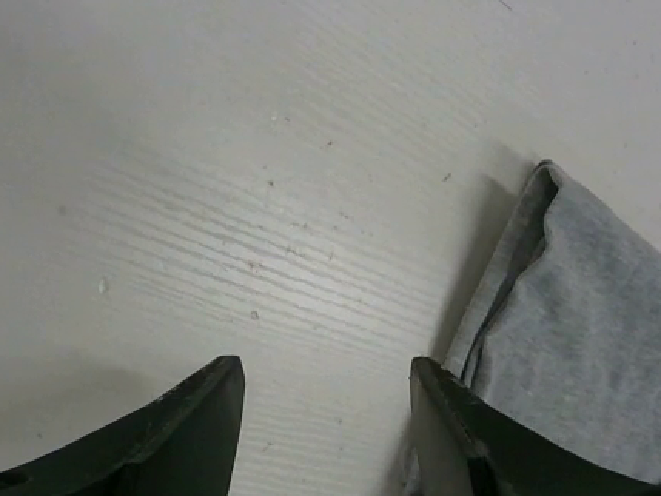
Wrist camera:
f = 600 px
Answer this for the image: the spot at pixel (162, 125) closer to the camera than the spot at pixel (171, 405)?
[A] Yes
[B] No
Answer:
[B] No
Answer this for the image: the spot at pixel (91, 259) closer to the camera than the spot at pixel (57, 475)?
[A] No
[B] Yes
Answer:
[A] No
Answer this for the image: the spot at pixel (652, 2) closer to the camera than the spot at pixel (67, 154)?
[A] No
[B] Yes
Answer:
[A] No
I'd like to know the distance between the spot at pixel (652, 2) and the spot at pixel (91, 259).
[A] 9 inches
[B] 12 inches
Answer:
[B] 12 inches
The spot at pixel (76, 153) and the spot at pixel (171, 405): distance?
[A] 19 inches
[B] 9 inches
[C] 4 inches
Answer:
[C] 4 inches
